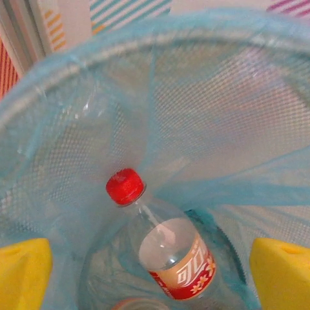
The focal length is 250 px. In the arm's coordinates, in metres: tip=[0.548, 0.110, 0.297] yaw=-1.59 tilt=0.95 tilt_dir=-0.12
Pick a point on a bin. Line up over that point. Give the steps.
Bin: at (75, 64)
Where the gripper would land: (121, 280)
Error right in the picture ≈ -0.035 m
Error up in the picture ≈ 0.077 m
Picture right, in the arm's axes = (cos(yaw), sin(yaw)) = (cos(-1.59), sin(-1.59)) = (-0.019, -1.000)
Picture up, in the arm's axes = (-sin(yaw), cos(yaw)) = (1.000, -0.019)
Move = error right × picture right + error up × picture up = -0.035 × (-0.019, -1.000) + 0.077 × (1.000, -0.019) = (0.078, 0.034) m
Goal = tip + move = (0.548, 0.110) + (0.078, 0.034) = (0.626, 0.144) m
Length of the move = √(0.078² + 0.034²) = 0.085 m
Lined up already (within 0.02 m)? 0.085 ≥ 0.02, so no
